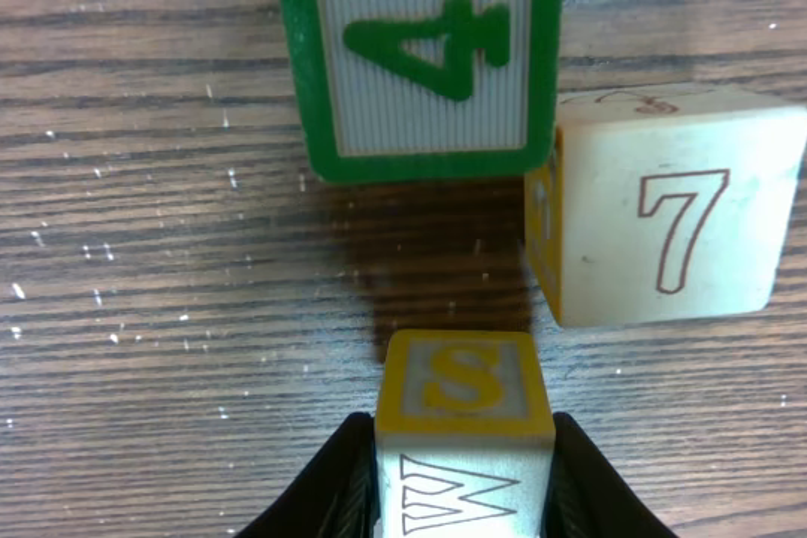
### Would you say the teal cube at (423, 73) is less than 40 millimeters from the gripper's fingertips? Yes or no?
No.

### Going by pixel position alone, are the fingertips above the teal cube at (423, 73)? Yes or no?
No.

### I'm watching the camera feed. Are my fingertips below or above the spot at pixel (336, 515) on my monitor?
Above.

